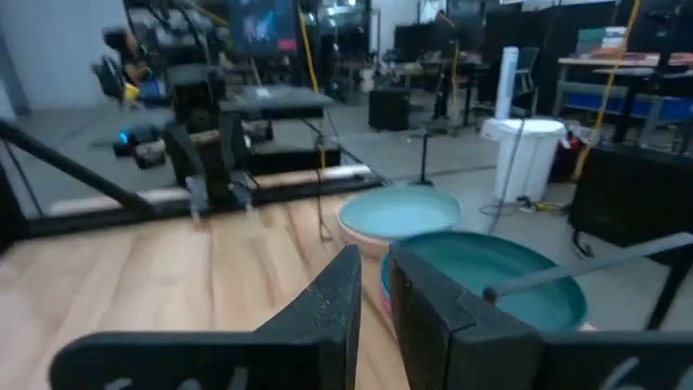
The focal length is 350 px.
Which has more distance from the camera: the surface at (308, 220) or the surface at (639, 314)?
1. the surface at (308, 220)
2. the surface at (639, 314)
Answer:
2
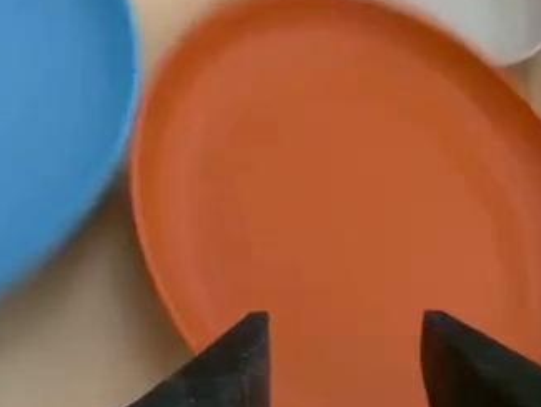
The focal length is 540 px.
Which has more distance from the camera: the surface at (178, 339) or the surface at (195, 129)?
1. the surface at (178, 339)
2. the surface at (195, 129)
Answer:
2
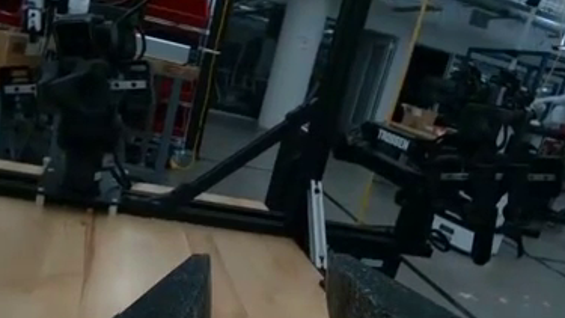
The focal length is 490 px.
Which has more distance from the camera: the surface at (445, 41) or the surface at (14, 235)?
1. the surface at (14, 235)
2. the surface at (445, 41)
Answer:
2
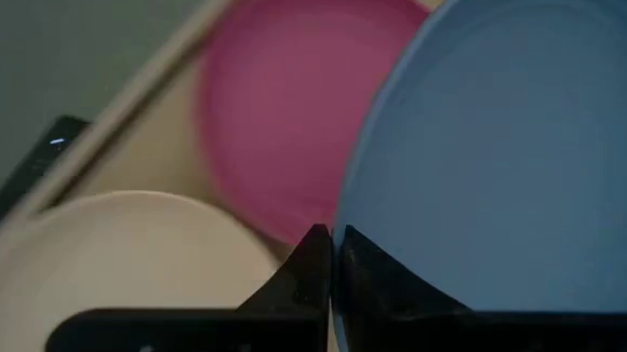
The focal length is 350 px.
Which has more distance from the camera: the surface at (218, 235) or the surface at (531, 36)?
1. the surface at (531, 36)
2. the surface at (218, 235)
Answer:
2
